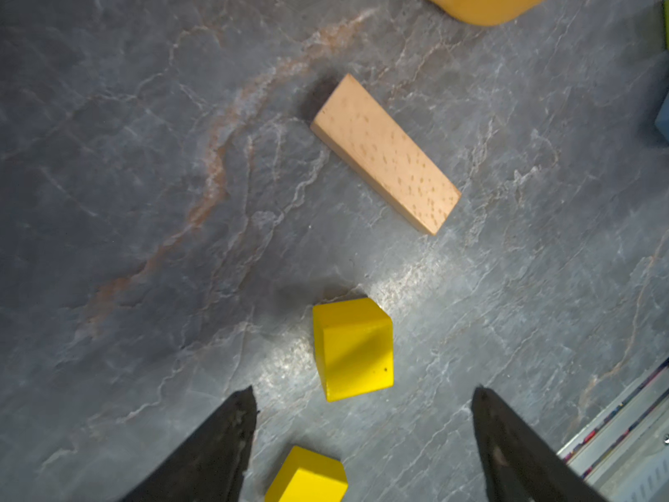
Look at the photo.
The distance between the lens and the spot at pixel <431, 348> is 162 mm.
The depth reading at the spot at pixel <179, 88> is 116 mm.
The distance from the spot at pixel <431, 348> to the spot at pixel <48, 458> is 179 mm.
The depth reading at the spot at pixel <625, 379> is 210 mm.
